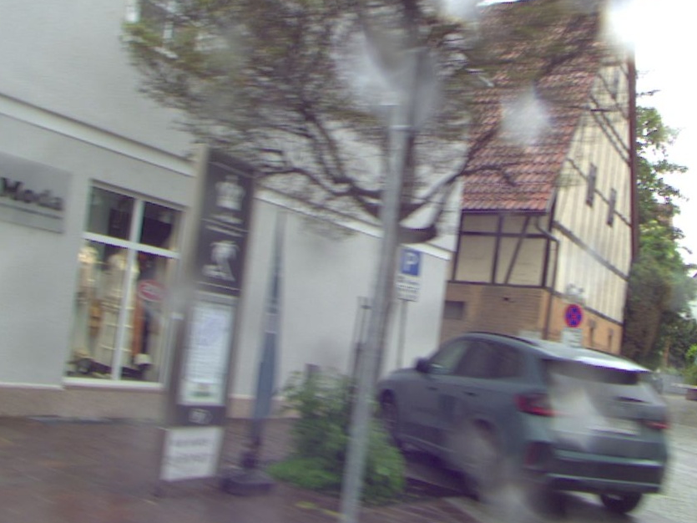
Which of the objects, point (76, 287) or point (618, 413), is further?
point (76, 287)

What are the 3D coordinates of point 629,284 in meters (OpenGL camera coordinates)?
(9.50, -0.77, -27.63)

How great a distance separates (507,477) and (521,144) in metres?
2.95

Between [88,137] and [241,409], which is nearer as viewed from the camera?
[88,137]

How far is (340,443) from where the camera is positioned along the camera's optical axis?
7.54 metres

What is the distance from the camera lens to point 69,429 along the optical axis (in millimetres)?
8679

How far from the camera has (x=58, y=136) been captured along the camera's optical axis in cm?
876

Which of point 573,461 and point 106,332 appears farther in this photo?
point 106,332

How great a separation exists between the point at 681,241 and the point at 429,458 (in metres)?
27.9

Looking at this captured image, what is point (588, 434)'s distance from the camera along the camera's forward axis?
24.4 ft

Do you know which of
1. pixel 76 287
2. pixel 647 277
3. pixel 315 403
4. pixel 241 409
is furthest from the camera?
pixel 647 277

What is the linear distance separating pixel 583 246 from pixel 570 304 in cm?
317

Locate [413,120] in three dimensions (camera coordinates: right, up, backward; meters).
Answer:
(0.43, 0.87, -5.41)

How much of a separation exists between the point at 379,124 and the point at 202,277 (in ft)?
5.74

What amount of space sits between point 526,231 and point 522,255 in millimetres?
567

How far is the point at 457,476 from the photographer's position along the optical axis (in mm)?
9353

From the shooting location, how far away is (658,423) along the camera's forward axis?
7.64 metres

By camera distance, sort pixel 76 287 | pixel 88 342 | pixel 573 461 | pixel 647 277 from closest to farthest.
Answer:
1. pixel 573 461
2. pixel 76 287
3. pixel 88 342
4. pixel 647 277

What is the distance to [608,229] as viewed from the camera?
80.5 ft

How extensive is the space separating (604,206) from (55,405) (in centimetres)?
1871

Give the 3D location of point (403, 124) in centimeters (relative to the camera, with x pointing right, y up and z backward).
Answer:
(36, 85, -540)

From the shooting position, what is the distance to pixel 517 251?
19.8 metres

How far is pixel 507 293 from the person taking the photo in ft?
64.8
